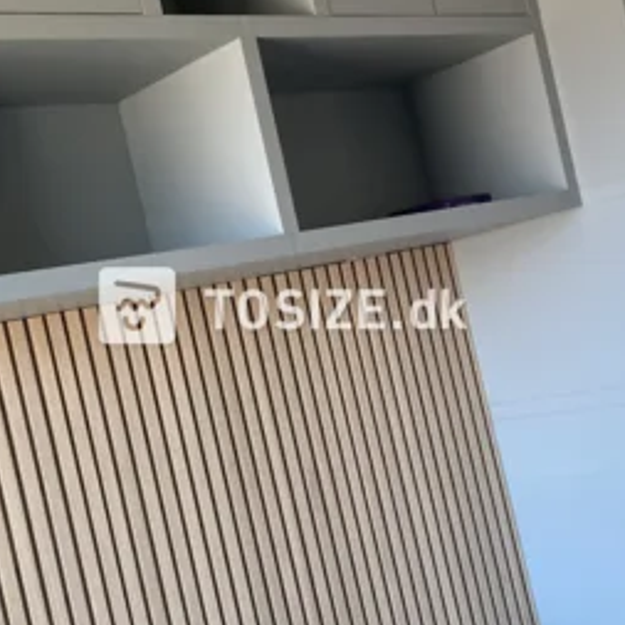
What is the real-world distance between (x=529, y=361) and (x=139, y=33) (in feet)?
4.76

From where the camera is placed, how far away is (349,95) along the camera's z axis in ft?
10.6

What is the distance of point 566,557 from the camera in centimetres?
322

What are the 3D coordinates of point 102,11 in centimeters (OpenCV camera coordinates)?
(-36, -52, 218)

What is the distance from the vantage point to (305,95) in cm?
313

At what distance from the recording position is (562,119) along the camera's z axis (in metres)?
3.09

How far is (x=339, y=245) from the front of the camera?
2.46m

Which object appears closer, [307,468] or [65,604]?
[65,604]

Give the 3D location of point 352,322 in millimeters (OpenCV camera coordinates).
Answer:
(94, 24, 3039)

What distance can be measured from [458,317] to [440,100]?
0.56 meters

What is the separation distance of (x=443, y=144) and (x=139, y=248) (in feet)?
3.24

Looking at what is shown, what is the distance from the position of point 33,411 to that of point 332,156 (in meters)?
1.09

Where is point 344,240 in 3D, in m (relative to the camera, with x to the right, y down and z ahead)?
(0.06, -0.14, 2.47)

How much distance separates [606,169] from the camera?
119 inches

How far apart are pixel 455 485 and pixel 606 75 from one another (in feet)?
3.47

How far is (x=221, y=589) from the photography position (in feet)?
8.62

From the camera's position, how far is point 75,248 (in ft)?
8.48

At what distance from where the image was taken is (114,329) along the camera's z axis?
2547 mm

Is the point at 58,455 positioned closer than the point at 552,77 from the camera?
Yes

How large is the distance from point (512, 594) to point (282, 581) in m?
0.78

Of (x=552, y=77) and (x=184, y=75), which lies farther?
(x=552, y=77)
